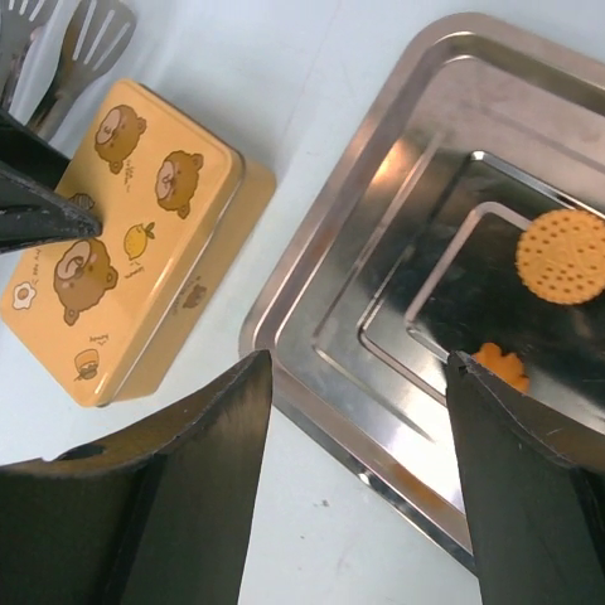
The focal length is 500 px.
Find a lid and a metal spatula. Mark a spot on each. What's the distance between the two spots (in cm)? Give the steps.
Lid: at (85, 303), depth ≈ 31.3 cm
Metal spatula: at (101, 25), depth ≈ 38.4 cm
Difference in the image plane ≈ 22.0 cm
Depth difference = 38.4 − 31.3 = 7.1 cm
Distance = √(difference in the image plane² + depth difference²) = √(22.0² + 7.1²) = 23.1 cm
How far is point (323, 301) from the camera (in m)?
0.310
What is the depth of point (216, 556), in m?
0.093
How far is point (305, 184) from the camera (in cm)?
32.0
